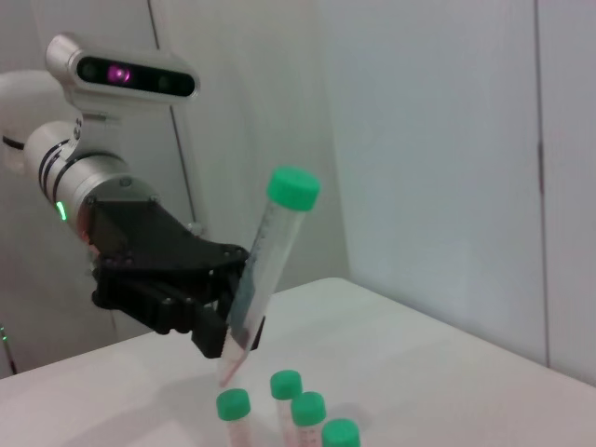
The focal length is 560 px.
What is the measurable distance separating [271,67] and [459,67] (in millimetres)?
770

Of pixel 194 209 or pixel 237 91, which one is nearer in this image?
pixel 237 91

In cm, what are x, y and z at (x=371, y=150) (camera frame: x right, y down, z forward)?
(9.2, -10.3, 77.6)

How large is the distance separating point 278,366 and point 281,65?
79.1 centimetres

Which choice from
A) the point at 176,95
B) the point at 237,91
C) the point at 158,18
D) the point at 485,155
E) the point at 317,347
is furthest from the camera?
the point at 158,18

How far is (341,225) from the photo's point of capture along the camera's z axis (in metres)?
1.176

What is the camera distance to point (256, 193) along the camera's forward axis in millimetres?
1535

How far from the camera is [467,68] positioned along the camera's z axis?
1.931 feet

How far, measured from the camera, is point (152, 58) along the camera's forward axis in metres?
0.325

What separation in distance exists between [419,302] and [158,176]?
4.724 feet

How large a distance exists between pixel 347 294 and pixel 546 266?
346mm

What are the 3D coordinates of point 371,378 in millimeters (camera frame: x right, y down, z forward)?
(72, 165, 608)

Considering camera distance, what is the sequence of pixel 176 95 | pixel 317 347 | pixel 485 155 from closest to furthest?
pixel 176 95, pixel 485 155, pixel 317 347

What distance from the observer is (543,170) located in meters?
0.536

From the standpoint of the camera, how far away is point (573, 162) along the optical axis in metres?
0.506

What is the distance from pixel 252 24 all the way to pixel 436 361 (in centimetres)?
98.2

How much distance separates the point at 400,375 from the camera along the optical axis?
0.606 meters

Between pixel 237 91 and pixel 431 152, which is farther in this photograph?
pixel 237 91

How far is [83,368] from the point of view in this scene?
0.720 metres

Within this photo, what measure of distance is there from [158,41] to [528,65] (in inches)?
64.72

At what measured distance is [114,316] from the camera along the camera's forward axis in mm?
2058

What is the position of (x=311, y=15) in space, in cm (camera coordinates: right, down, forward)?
(1.4, -41.2, 111.4)

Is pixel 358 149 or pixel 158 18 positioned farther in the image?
pixel 158 18
